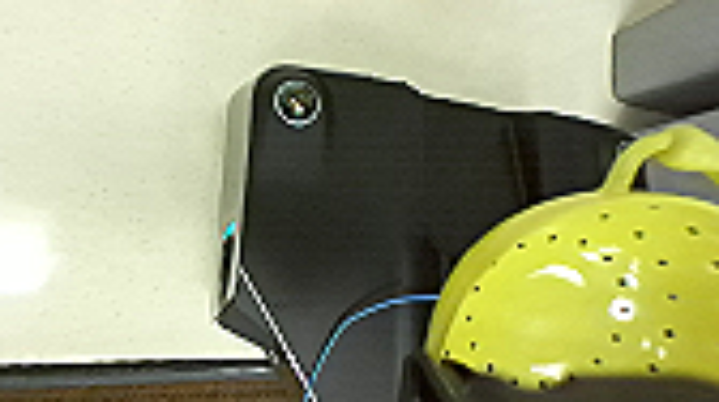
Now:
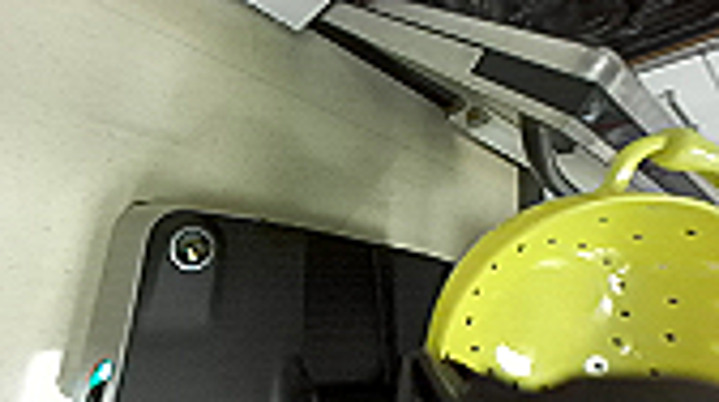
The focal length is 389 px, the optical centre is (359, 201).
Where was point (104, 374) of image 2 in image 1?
[231, 230]
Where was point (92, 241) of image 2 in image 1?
[221, 134]
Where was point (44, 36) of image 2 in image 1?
out of view
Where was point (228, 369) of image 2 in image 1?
[346, 228]
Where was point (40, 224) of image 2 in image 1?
[178, 120]
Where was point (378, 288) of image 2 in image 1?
[515, 161]
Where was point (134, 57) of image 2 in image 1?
out of view
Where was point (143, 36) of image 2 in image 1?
out of view
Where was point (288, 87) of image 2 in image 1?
out of view
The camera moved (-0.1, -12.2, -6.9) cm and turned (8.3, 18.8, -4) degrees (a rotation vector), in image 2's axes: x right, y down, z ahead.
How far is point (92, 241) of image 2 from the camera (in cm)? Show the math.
Match in image 1: (221, 134)
Lens distortion: small
Without the rotation = (221, 134) rotated by (-8.3, -18.8, 4) degrees = (60, 168)
Shift in y = 168 - 241 = -73 px
Pixels from centre = 168 - 201 = -33 px
Depth = (focal length · move down - pixels from centre · move ahead) / shift = (389 · (-12.2) - (-33) · (-6.9)) / (-73) = (-4745.8 - 227.7) / (-73) = -4973.5 / (-73) = 68.1 cm
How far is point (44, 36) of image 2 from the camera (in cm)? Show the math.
Match in image 1: out of view, so can't triangulate
Depth by eye ≈ 68.7 cm
